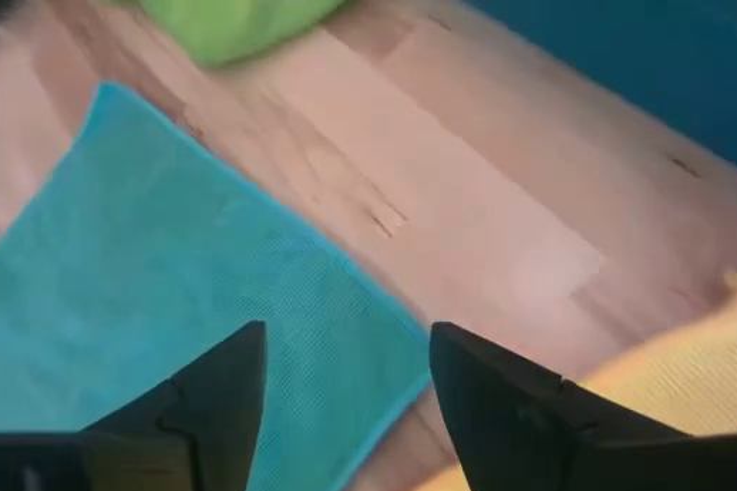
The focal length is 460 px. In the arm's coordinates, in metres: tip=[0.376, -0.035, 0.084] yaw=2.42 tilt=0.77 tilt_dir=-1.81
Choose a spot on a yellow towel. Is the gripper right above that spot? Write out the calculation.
Yellow towel: at (683, 379)
Where the gripper would land: (425, 368)
Offset right in the picture ≈ 0.088 m
Offset up in the picture ≈ -0.006 m
Picture right, in the arm's axes = (cos(yaw), sin(yaw)) = (cos(2.42), sin(2.42)) = (-0.751, 0.661)
Picture up, in the arm's axes = (-sin(yaw), cos(yaw)) = (-0.661, -0.751)
Move = offset right × picture right + offset up × picture up = 0.088 × (-0.751, 0.661) + (-0.006) × (-0.661, -0.751) = (-0.062, 0.063) m
Goal = tip + move = (0.376, -0.035) + (-0.062, 0.063) = (0.314, 0.028) m
Distance to move = √((-0.062)² + 0.063²) = 0.088 m
Lined up (within 0.02 m)? 0.088 ≥ 0.02, so no
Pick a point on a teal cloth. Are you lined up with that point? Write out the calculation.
Teal cloth: at (150, 255)
Where the gripper would land: (425, 368)
Offset right in the picture ≈ -0.157 m
Offset up in the picture ≈ 0.070 m
Picture right, in the arm's axes = (cos(yaw), sin(yaw)) = (cos(2.42), sin(2.42)) = (-0.751, 0.661)
Picture up, in the arm's axes = (-sin(yaw), cos(yaw)) = (-0.661, -0.751)
Move = offset right × picture right + offset up × picture up = -0.157 × (-0.751, 0.661) + 0.070 × (-0.661, -0.751) = (0.072, -0.156) m
Goal = tip + move = (0.376, -0.035) + (0.072, -0.156) = (0.448, -0.191) m
Distance to move = √(0.072² + (-0.156)²) = 0.172 m
Lined up (within 0.02 m)? 0.172 ≥ 0.02, so no
